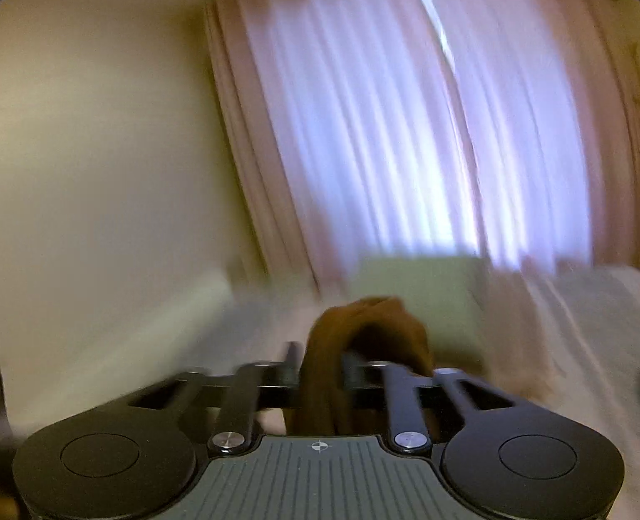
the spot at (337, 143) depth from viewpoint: 1.45 meters
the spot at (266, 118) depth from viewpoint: 1.43 meters
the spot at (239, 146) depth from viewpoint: 1.50 meters
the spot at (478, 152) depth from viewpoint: 1.23 meters
